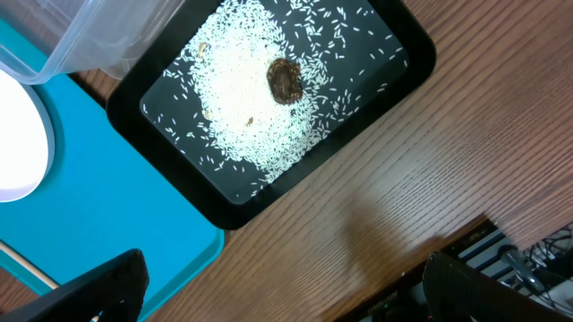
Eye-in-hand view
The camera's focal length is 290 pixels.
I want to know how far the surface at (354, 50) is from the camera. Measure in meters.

I'd estimate 0.279 m.

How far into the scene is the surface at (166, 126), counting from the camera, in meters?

About 0.327 m from the camera.

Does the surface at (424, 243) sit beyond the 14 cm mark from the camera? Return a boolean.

True

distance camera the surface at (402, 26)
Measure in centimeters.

Estimated at 25.2 cm.

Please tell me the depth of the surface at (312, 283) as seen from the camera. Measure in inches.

I'd estimate 14.9 in.

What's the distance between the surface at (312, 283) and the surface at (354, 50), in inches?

About 11.2 in.

